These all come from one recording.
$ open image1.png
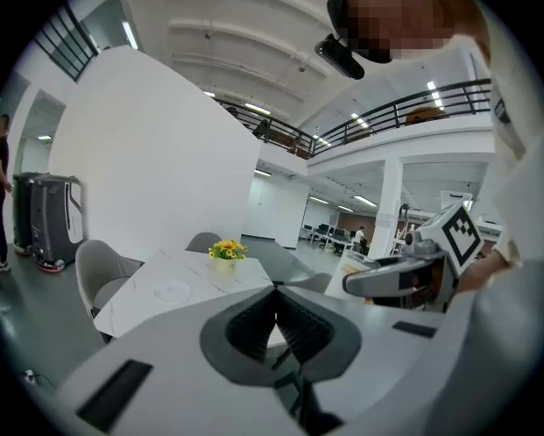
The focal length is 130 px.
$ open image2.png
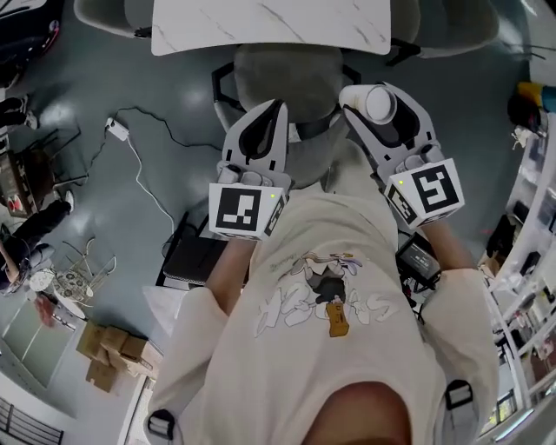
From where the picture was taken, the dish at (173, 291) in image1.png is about 1.4 feet away.
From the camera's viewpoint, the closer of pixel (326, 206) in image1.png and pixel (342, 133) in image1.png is pixel (342, 133) in image1.png.
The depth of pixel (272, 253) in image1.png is 12.2 feet.
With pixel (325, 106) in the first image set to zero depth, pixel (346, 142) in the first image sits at -2.9 feet.
